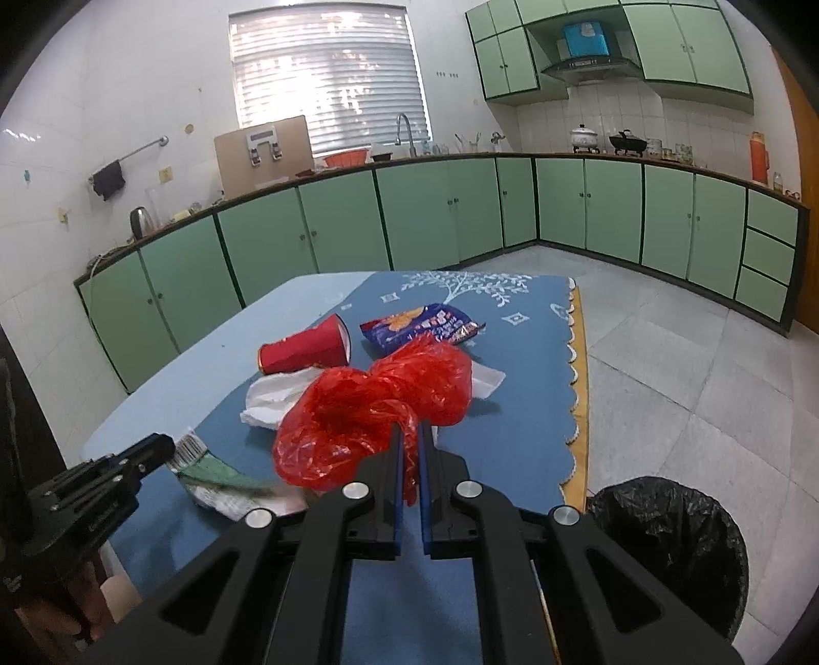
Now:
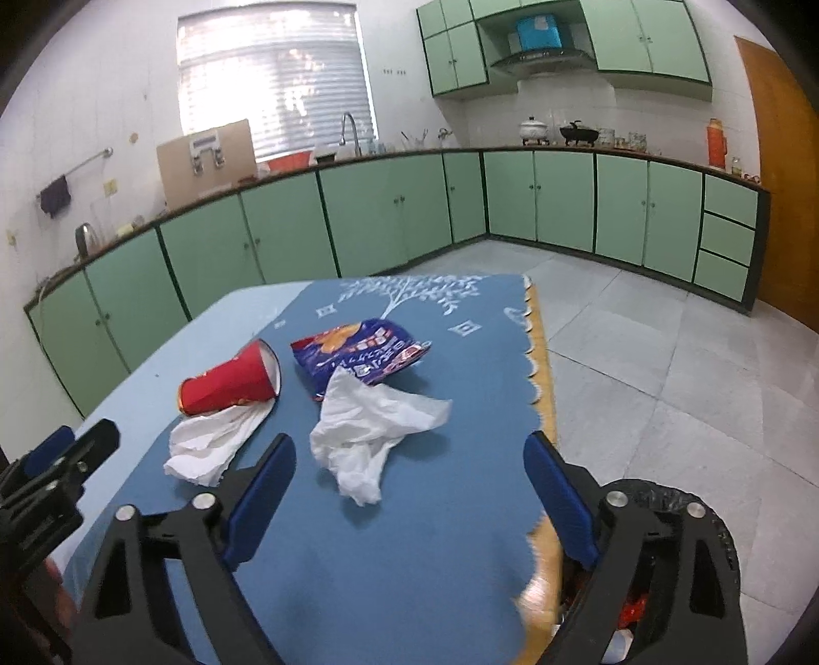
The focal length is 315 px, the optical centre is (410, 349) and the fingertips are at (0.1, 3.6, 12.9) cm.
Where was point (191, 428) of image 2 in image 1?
[270, 384]
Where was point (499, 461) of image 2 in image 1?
[540, 424]
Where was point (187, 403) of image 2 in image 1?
[266, 364]
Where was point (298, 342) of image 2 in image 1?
[367, 323]
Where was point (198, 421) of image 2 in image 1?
[278, 378]
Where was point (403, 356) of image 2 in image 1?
[462, 332]
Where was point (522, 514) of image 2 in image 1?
[555, 469]
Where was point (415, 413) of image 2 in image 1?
[472, 380]
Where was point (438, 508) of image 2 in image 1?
[488, 457]
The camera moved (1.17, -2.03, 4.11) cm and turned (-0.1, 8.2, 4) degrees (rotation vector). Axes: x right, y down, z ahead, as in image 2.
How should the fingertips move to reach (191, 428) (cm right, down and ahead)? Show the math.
In image 1: (270, 384)
Lens distortion: too large to triangulate
Estimated depth ≈ 18.6 cm
Right of the camera ≈ -16.2 cm
Down from the camera ≈ 5.9 cm
From the fingertips = (right, down, depth) - fingertips = (-16.2, 5.9, 18.6) - (0.1, 3.6, 12.9) = (-16.3, 2.3, 5.7) cm
Would closing now pinch that exact spot? no
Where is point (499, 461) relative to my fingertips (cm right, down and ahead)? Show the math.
In image 1: (540, 424)
Lens distortion: small
With the camera's turn undone = (540, 424) rotated by (0.1, -8.2, -4) degrees = (494, 413)
Parallax in y = 413 - 461 = -48 px
Pixels from centre = 413 - 349 = 64 px
Depth = (focal length * move down - pixels from centre * move ahead) / parallax = (315 * (-2.03) - 64 * 4.11) / (-48) = (-639.45 - 263.04) / (-48) = -902.49 / (-48) = 18.8 cm
Right of the camera ≈ 5.7 cm
Down from the camera ≈ 7.2 cm
From the fingertips = (right, down, depth) - fingertips = (5.7, 7.2, 18.8) - (0.1, 3.6, 12.9) = (5.6, 3.6, 5.9) cm
Would closing now pinch that exact spot? no
